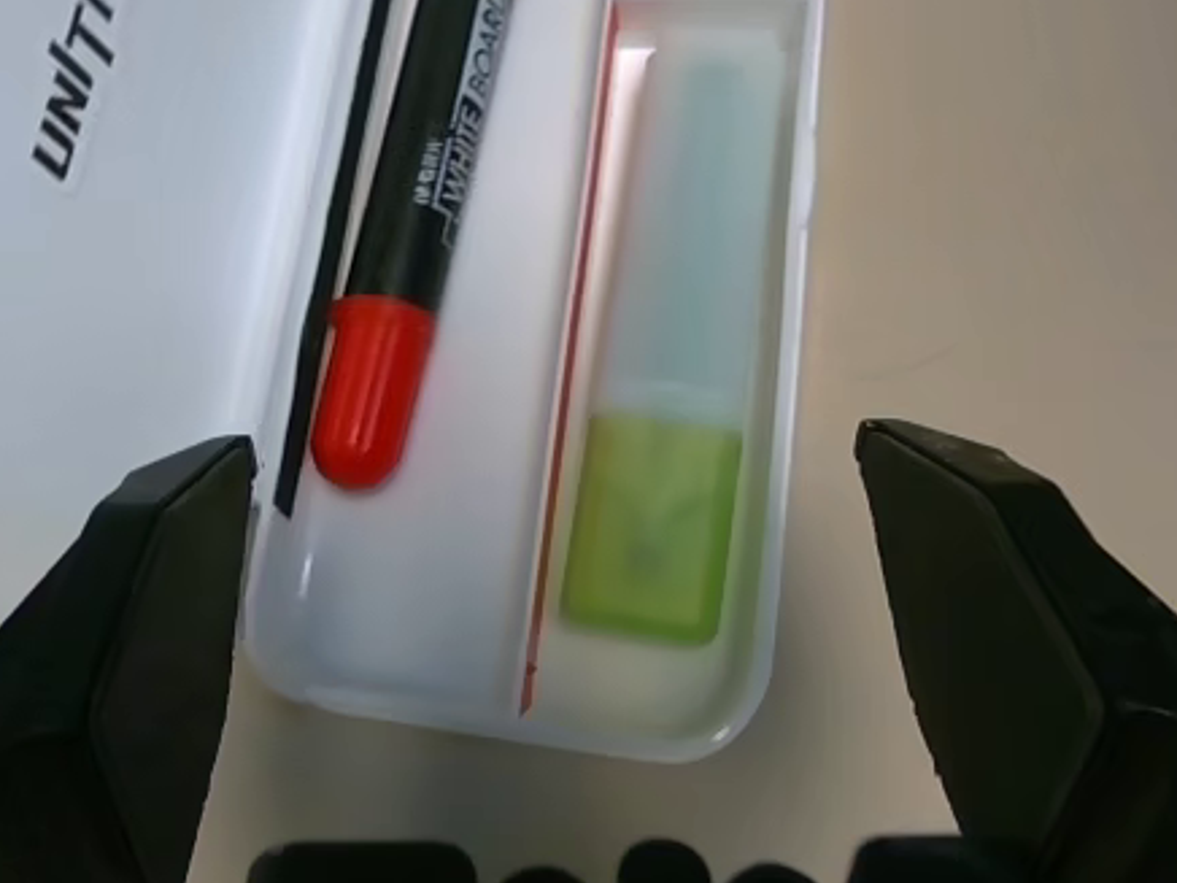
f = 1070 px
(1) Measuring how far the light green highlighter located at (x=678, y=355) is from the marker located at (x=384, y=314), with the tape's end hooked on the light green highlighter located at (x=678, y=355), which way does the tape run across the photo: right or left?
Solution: left
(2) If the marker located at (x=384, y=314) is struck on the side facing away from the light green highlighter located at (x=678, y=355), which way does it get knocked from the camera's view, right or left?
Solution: right
